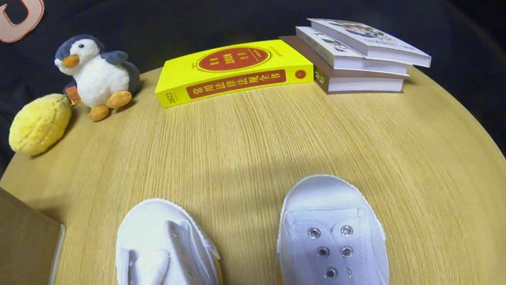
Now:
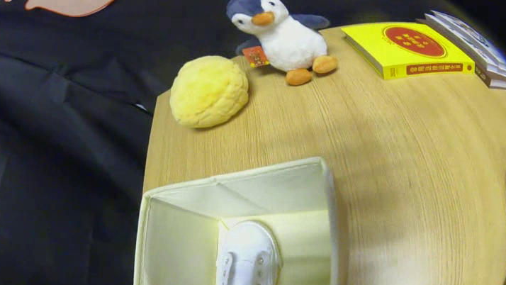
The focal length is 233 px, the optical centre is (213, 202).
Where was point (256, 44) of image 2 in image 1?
[74, 83]
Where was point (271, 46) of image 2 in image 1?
[78, 85]
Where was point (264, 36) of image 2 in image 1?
[76, 76]
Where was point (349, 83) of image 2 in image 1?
[131, 114]
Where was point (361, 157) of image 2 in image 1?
[95, 180]
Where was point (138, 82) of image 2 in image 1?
hidden
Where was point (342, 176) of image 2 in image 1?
[75, 197]
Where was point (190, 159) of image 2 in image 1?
[16, 179]
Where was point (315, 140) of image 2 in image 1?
[76, 166]
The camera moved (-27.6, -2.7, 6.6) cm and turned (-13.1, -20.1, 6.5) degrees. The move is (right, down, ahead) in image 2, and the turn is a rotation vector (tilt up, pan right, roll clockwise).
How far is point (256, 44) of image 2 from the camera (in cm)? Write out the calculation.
Same point in image 1: (74, 83)
Lens distortion: too large to triangulate
Depth ~ 31.9 cm
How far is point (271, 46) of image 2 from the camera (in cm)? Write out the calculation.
Same point in image 1: (78, 85)
Lens distortion: too large to triangulate
Depth ~ 30.4 cm
